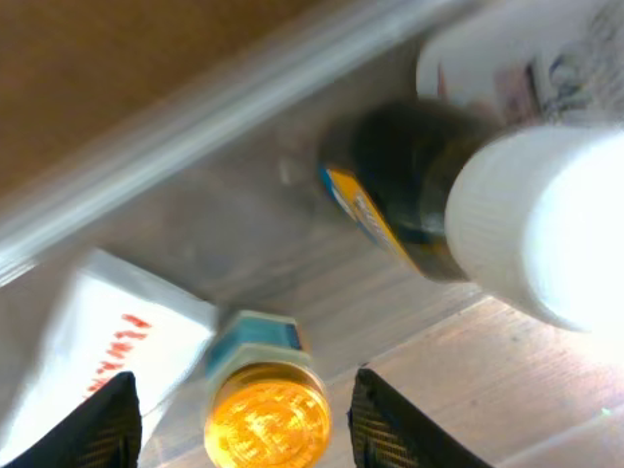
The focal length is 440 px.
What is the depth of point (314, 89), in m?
0.165
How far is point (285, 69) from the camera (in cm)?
16.3
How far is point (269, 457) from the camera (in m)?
0.134
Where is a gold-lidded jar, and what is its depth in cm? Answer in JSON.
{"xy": [267, 428], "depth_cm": 13.2}
